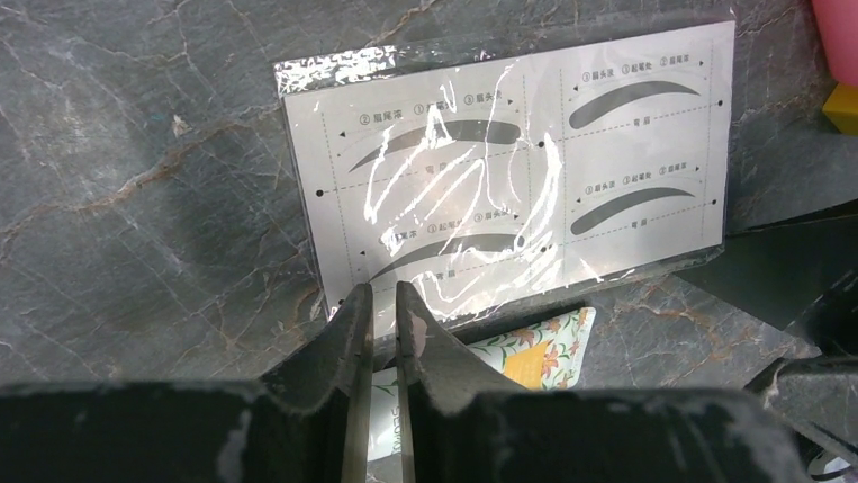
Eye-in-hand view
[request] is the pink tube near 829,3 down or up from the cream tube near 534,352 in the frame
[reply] up
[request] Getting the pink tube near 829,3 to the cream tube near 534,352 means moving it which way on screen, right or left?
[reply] left
